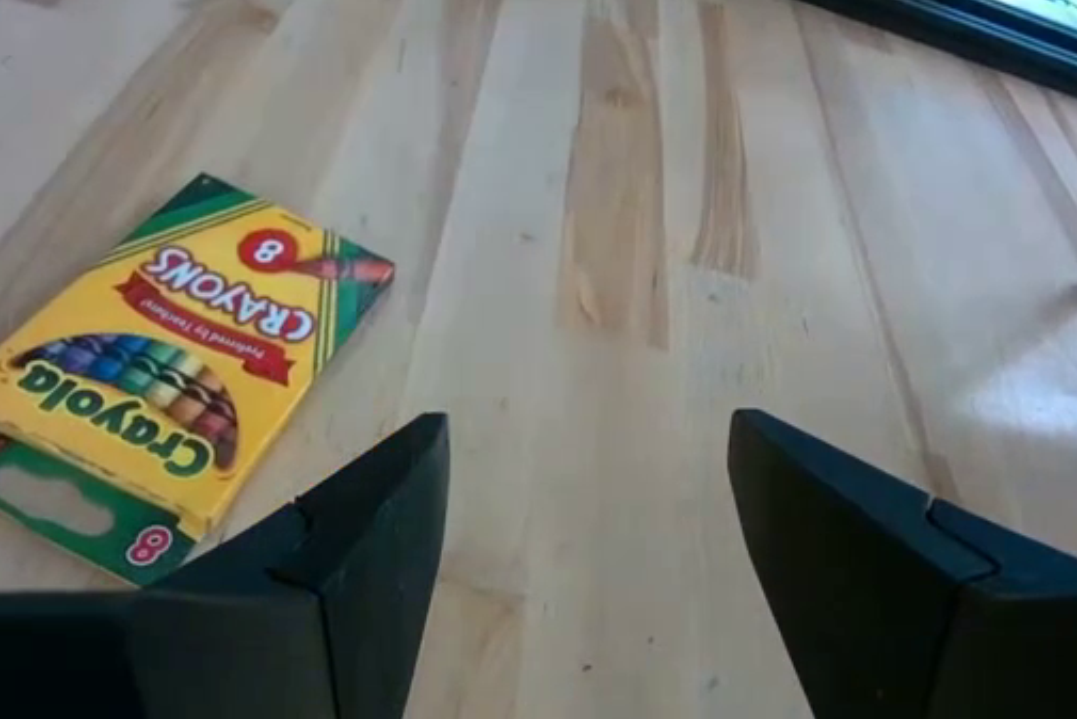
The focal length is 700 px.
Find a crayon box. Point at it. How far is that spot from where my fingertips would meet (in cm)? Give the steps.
Where the fingertips would meet: pixel (608, 453), depth: about 10.9 cm
Crayon box: pixel (109, 423), depth: about 16.8 cm
Ahead = object depth - fingertip depth = 16.8 - 10.9 = 5.9 cm
Right of the fingertips: about -11.5 cm
Down from the fingertips: about 0.3 cm
Distance = sqrt(ahead^2 + right^2 + down^2) = sqrt(5.9^2 + (-11.5)^2 + 0.3^2) = 12.9 cm
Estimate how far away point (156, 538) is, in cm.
16.4
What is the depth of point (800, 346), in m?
0.267
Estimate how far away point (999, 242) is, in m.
0.352
